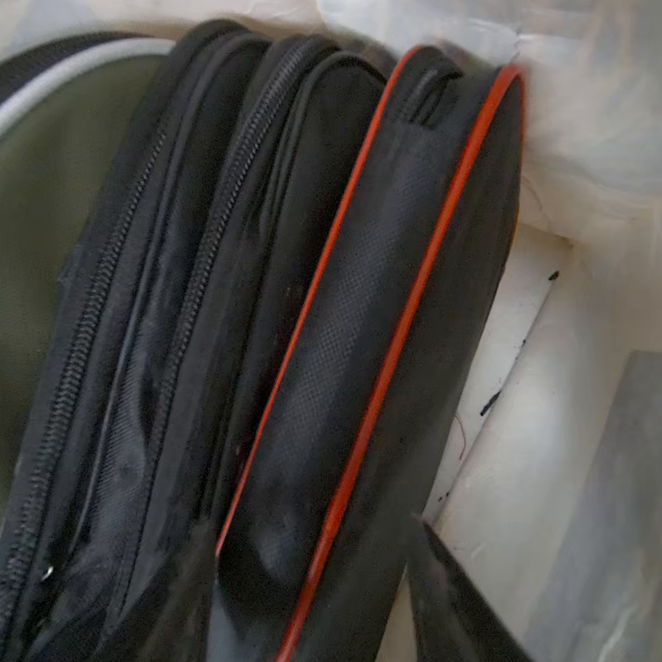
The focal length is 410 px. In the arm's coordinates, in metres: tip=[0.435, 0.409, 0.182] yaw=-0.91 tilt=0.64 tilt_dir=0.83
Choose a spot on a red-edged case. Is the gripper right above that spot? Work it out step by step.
Red-edged case: at (367, 330)
Going straight down, the gripper lands at: (311, 535)
Offset right in the image: about 0.014 m
Offset up in the image: about 0.046 m
Image right, in the arm's axes = (cos(yaw), sin(yaw)) = (cos(-0.91), sin(-0.91)) = (0.614, -0.790)
Image up, in the arm's axes = (-sin(yaw), cos(yaw)) = (0.790, 0.614)
Move = offset right * image right + offset up * image up = 0.014 * (0.614, -0.790) + 0.046 * (0.790, 0.614) = (0.045, 0.017) m
Goal = tip + move = (0.435, 0.409) + (0.045, 0.017) = (0.480, 0.426) m
Length of the move = sqrt(0.045^2 + 0.017^2) = 0.048 m
Lined up (within 0.02 m)? 0.048 >= 0.02, so no
